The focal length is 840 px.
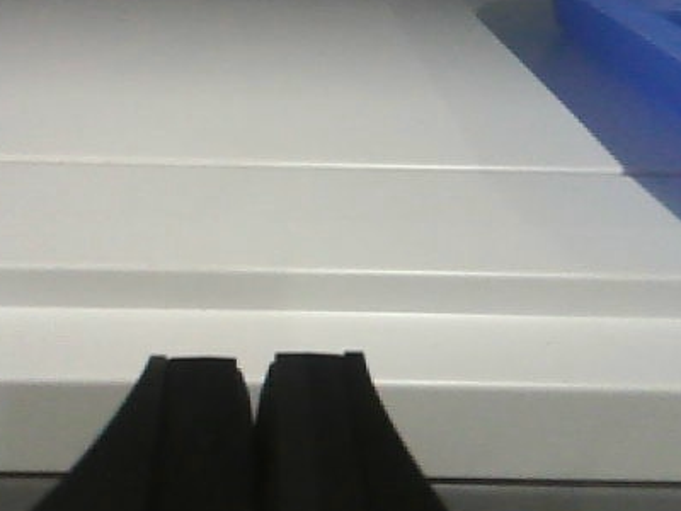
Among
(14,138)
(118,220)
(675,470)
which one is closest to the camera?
(675,470)

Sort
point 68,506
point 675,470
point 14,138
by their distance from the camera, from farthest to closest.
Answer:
1. point 14,138
2. point 675,470
3. point 68,506

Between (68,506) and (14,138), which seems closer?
(68,506)

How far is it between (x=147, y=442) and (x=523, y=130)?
0.648 feet

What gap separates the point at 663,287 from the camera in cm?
19.2

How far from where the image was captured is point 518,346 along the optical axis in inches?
6.96

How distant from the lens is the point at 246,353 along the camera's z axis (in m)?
0.168

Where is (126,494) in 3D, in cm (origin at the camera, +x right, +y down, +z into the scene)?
(-2.1, 2.3, 8.1)

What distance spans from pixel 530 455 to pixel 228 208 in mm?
90

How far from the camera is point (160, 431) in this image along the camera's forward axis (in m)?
0.095

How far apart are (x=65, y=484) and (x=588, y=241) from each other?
0.154 meters

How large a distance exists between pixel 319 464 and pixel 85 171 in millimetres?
154

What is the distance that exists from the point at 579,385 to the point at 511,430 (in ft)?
0.051

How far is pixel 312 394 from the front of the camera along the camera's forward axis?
0.347ft

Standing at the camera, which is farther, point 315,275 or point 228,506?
point 315,275

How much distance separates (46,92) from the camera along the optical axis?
272 millimetres

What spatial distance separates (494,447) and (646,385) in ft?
0.101

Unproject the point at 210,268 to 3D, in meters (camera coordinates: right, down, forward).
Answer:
(-0.028, 0.003, 0.182)

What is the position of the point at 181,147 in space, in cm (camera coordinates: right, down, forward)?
(-4.7, -3.2, 24.1)

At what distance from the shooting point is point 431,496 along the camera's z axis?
87 millimetres

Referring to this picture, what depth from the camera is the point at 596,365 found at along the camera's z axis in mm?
174

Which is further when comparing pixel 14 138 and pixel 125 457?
pixel 14 138

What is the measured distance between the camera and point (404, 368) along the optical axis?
168 millimetres
